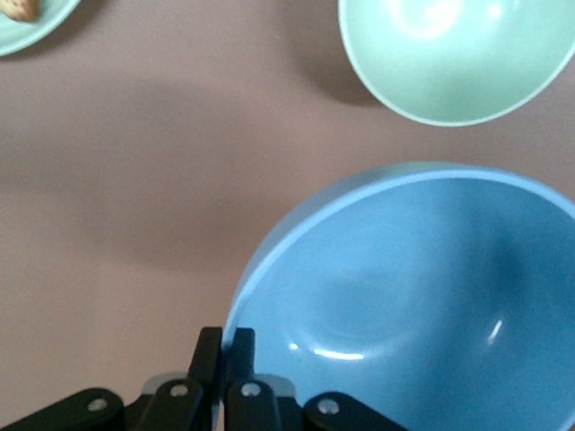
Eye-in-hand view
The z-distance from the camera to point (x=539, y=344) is 7.2 inches.
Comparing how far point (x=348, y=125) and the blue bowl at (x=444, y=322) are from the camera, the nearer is the blue bowl at (x=444, y=322).
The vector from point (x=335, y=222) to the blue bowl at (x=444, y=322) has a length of 2.7 inches.
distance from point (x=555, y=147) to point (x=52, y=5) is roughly 13.8 inches
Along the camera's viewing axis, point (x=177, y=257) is 13.9 inches out.
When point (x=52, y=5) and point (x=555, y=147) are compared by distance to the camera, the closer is point (x=52, y=5).
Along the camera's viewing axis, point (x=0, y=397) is 15.6 inches out.
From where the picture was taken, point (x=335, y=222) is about 7.2 inches away.
